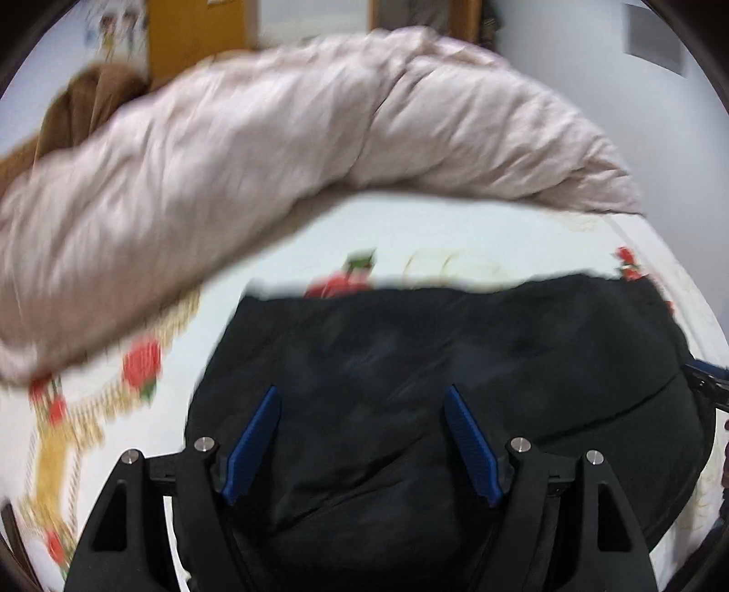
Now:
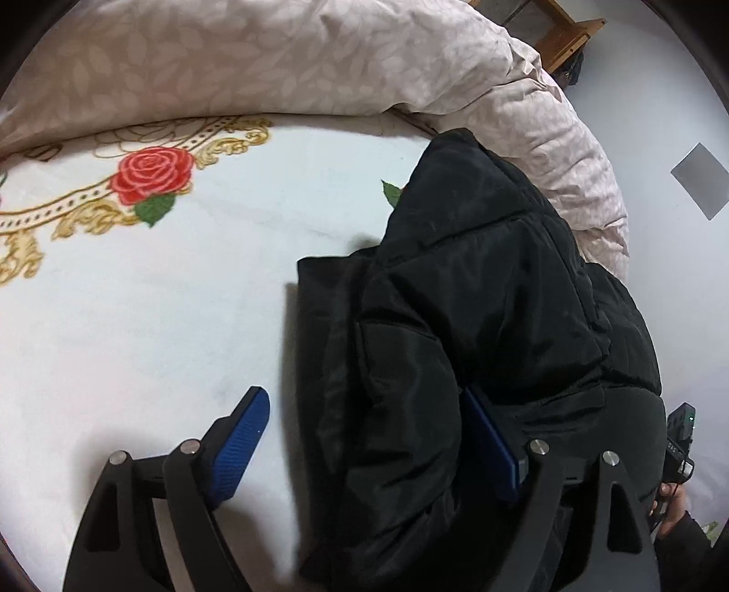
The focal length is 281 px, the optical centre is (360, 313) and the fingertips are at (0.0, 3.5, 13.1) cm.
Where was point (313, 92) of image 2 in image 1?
[211, 251]
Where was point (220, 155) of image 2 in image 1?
[173, 338]
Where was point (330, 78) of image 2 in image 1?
[211, 236]
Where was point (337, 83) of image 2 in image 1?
[220, 234]
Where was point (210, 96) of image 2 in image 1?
[149, 298]
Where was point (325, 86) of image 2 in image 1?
[215, 242]
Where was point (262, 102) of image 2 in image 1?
[185, 279]
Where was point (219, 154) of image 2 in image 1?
[172, 337]
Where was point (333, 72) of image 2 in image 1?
[209, 232]
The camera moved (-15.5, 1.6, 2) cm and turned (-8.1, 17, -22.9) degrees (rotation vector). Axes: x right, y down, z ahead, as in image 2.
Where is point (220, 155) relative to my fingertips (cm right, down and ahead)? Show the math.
Match in image 1: (173, 338)
Lens distortion: too large to triangulate
Estimated depth ≈ 16.1 cm
Right of the camera ≈ -10.1 cm
Down from the camera ≈ -11.4 cm
From the fingertips = (right, down, depth) − fingertips = (-10.1, -11.4, 16.1) − (0.0, 3.5, 13.1) = (-10.1, -14.9, 3.0) cm
Would the fingertips close on that exact spot? no
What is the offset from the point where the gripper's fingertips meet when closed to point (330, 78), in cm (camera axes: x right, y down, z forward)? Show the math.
Match in image 1: (211, 236)
Lens distortion: too large to triangulate
Estimated depth ≈ 18.2 cm
Right of the camera ≈ -2.7 cm
Down from the camera ≈ -20.7 cm
From the fingertips = (right, down, depth) − fingertips = (-2.7, -20.7, 18.2) − (0.0, 3.5, 13.1) = (-2.7, -24.2, 5.1) cm
Would the fingertips close on that exact spot? no
